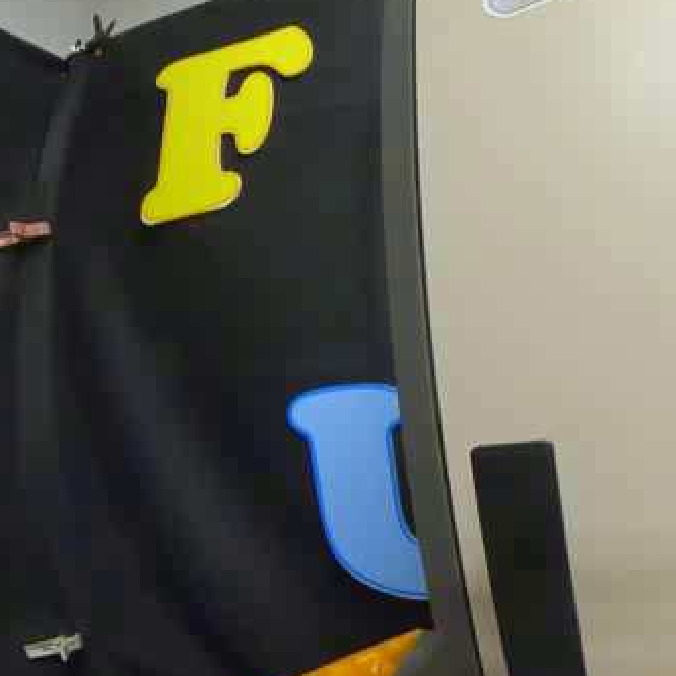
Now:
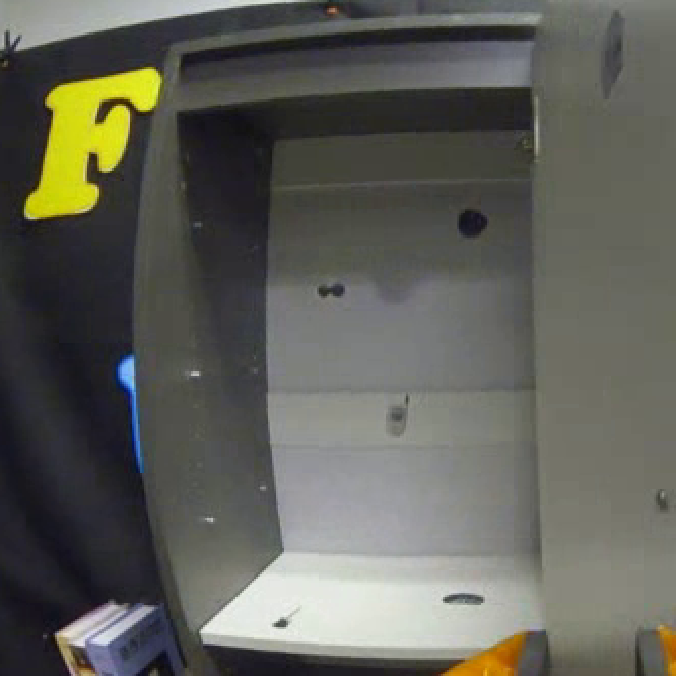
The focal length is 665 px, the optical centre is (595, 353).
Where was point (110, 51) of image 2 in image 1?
[234, 18]
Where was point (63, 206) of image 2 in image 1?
[192, 203]
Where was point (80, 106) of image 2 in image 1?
[203, 81]
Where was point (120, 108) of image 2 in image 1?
[258, 76]
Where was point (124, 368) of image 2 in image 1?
[301, 404]
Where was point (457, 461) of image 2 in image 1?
out of view
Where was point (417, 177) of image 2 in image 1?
out of view
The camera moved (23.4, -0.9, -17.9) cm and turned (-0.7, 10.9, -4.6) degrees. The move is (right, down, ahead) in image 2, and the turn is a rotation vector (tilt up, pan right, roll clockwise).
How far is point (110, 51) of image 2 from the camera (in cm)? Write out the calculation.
Match in image 1: (234, 18)
Lens distortion: too large to triangulate
Depth by eye ≈ 80.6 cm
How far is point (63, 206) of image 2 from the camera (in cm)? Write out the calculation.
Match in image 1: (192, 203)
Lens distortion: too large to triangulate
Depth by eye ≈ 79.7 cm
